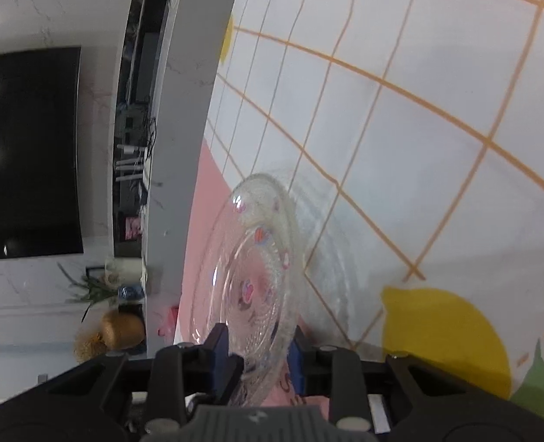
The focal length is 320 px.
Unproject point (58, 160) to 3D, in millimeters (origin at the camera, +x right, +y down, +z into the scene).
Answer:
(-1024, -322, 1330)

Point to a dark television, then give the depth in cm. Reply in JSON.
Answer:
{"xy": [21, 150], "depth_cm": 119.8}

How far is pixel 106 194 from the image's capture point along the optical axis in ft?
5.389

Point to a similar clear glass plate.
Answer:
(251, 258)

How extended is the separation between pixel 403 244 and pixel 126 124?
165.2 centimetres

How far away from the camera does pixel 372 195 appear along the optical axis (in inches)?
5.11

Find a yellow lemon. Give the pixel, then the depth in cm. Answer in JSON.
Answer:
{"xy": [438, 337], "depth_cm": 9.9}

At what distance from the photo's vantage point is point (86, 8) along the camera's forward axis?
3.460ft

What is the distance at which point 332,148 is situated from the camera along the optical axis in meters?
0.152

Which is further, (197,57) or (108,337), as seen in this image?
(108,337)

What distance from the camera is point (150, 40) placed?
4.270 feet

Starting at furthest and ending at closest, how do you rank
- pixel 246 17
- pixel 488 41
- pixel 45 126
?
pixel 45 126
pixel 246 17
pixel 488 41

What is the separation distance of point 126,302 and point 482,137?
2.361m

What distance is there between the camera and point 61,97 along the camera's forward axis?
1.176 metres

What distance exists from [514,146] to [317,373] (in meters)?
0.090

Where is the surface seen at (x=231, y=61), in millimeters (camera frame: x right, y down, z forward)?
(-34, -141, 262)

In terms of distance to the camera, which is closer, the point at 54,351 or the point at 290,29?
the point at 290,29

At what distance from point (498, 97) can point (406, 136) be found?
0.040m

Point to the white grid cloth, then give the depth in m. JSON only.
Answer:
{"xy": [395, 137], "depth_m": 0.117}

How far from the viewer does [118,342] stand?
1.996 metres

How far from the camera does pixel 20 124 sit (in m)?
1.135
